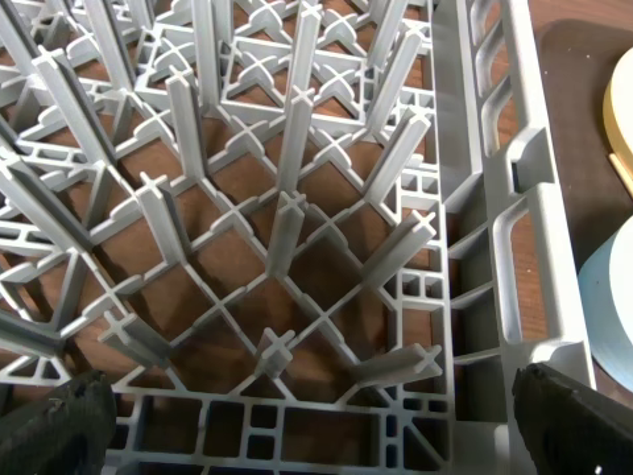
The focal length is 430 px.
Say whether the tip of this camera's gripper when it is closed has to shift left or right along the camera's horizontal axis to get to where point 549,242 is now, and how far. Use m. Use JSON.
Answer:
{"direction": "right", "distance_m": 0.094}

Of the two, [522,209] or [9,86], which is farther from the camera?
[9,86]

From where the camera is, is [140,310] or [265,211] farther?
[265,211]

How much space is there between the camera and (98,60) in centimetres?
28.6

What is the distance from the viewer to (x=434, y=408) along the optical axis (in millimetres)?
229

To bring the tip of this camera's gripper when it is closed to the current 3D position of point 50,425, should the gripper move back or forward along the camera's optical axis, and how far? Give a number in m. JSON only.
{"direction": "back", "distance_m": 0.023}

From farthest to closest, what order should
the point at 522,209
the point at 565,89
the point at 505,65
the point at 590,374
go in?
the point at 565,89
the point at 505,65
the point at 522,209
the point at 590,374

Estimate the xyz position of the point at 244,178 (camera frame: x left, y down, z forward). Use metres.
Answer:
(0.045, -0.037, 0.271)

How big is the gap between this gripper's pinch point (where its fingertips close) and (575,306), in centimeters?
12.0

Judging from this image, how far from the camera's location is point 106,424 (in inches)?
3.60

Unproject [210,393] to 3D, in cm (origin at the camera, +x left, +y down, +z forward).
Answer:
(5.3, 7.9, 21.4)

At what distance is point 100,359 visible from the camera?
22.1 cm

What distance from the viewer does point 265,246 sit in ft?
0.837

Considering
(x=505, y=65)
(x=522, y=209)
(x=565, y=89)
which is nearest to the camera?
(x=522, y=209)

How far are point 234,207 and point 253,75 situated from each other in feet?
0.338

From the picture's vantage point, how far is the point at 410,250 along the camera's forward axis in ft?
0.624

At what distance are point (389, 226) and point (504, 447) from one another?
0.136m

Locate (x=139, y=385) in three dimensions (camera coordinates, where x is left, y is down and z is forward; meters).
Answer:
(0.090, 0.075, 0.214)

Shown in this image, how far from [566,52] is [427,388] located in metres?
0.308

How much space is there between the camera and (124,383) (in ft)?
0.687

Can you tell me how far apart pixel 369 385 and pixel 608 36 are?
14.66 inches

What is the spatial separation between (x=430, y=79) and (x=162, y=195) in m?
0.233

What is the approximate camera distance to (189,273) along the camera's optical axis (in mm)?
239

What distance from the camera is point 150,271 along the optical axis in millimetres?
232

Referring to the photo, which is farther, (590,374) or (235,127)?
(235,127)

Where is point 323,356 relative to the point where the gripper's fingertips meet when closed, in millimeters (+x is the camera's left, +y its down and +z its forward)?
(-6, 32, 142)

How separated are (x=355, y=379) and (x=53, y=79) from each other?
20.3cm
